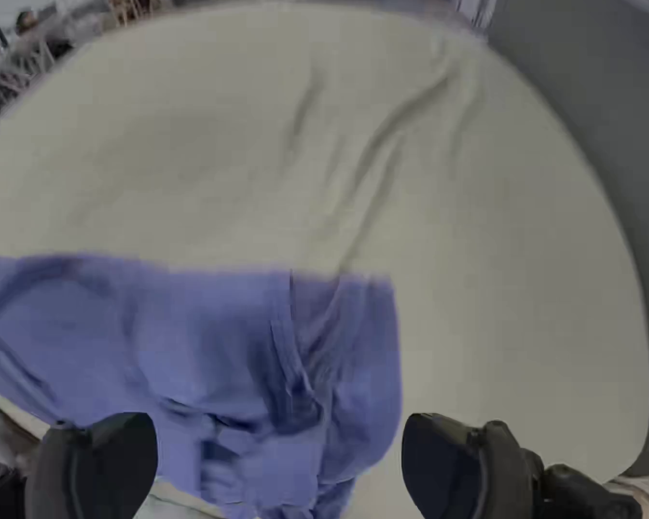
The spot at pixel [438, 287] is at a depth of 258 mm.
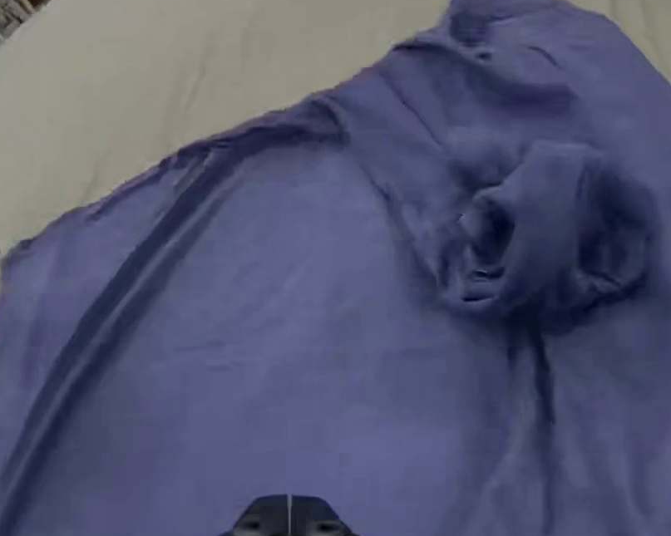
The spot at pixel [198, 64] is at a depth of 430 mm.
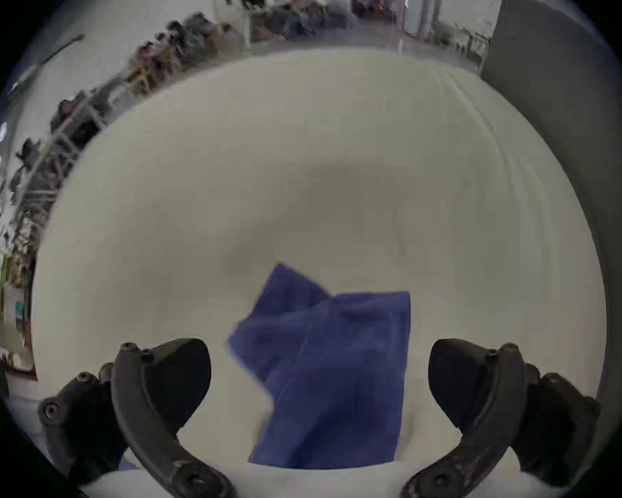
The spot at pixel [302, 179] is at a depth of 195 mm.
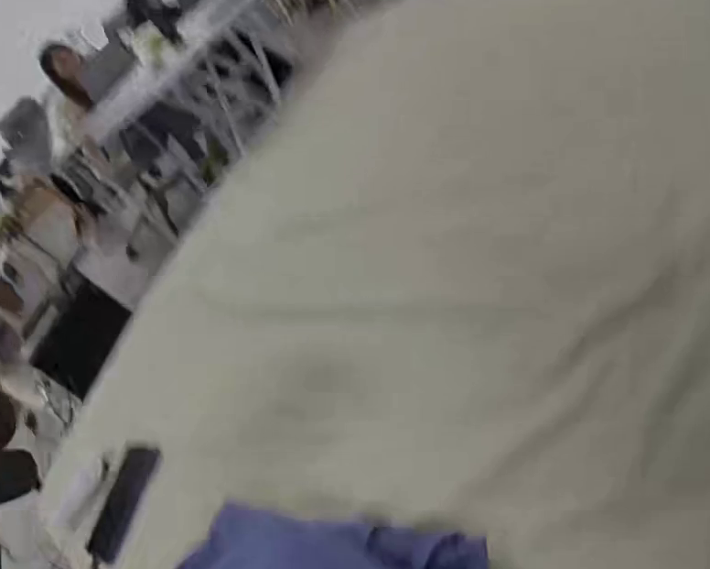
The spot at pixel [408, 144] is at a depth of 736 mm.
